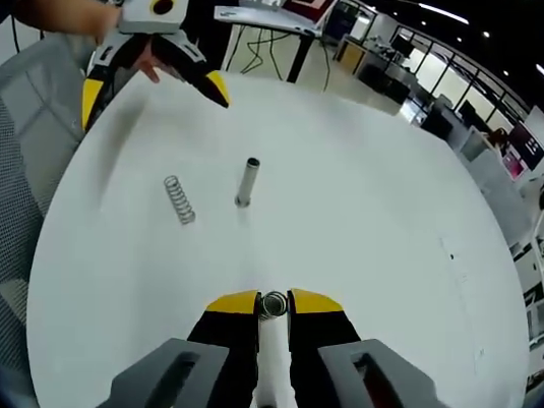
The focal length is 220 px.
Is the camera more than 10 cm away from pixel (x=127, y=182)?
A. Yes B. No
A
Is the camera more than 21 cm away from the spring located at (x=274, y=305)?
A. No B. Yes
A
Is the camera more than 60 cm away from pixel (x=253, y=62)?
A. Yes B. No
A
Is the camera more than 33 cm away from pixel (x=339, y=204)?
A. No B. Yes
A
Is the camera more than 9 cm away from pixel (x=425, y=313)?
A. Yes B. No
A
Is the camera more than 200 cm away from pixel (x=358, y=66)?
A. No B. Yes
B
